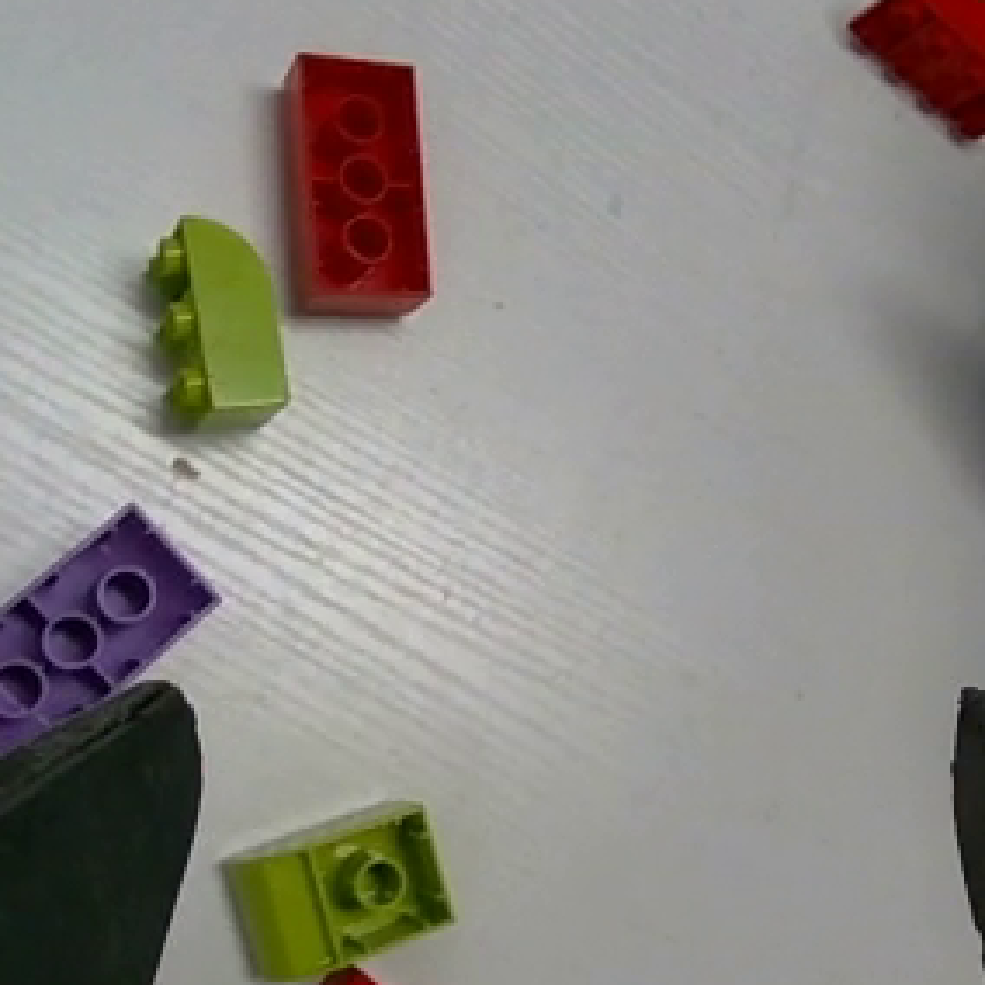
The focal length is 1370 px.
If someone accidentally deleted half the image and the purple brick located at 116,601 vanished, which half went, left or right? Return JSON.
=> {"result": "left"}
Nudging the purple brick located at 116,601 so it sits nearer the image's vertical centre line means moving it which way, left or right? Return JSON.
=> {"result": "right"}
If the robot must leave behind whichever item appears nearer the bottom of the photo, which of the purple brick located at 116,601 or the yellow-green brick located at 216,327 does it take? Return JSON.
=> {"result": "the yellow-green brick"}
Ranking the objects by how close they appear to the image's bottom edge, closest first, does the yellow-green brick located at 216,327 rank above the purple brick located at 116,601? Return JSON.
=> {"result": "no"}
